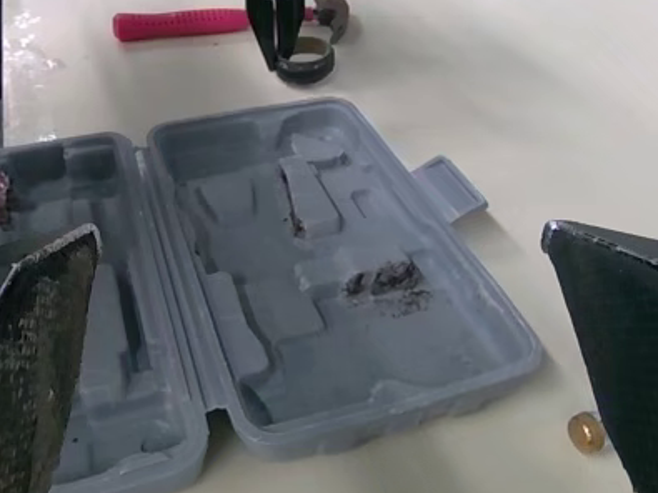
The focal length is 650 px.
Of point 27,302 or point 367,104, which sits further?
point 367,104

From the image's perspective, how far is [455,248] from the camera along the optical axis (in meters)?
0.303

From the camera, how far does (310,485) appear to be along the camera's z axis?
23.3cm

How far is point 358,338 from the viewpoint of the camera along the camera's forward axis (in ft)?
0.894

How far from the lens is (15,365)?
67 mm

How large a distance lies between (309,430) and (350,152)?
0.178 meters

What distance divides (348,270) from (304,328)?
0.039 metres

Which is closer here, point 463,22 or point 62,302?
point 62,302

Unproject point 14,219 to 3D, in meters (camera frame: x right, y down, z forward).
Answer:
(-0.158, -0.014, 0.314)

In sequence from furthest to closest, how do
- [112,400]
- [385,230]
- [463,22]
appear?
[463,22]
[385,230]
[112,400]

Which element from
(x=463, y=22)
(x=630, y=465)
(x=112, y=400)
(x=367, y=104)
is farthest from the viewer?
(x=463, y=22)

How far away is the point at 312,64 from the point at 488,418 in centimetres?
26.1

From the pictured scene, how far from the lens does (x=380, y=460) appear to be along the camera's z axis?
0.241m

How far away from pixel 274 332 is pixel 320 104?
0.157m

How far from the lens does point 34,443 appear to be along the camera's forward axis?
7.1cm

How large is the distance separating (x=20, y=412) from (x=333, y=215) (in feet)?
0.839

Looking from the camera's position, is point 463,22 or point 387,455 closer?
point 387,455

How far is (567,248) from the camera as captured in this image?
3.97 inches

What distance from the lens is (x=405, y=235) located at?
0.318 metres

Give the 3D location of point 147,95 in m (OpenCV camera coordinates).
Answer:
(-0.120, -0.100, 0.419)

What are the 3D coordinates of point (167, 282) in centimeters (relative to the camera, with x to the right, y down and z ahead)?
(-7.0, 1.5, 27.8)

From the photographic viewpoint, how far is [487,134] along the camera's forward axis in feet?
1.315

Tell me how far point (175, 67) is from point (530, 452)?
336 mm
